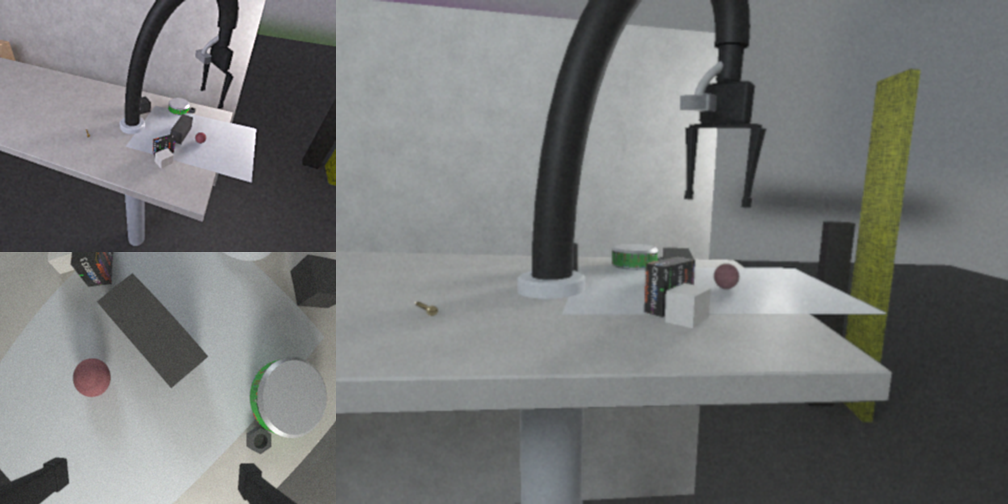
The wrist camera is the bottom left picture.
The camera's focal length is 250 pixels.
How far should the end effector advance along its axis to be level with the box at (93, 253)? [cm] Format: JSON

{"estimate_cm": 5.9}

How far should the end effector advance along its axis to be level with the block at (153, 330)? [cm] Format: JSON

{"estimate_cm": 7.2}

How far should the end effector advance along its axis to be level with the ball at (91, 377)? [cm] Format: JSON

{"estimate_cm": 8.2}

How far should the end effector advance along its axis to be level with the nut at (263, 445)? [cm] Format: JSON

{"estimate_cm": 12.4}

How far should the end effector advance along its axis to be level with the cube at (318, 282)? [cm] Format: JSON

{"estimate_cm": 8.2}

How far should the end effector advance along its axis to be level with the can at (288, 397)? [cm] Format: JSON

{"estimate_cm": 9.5}

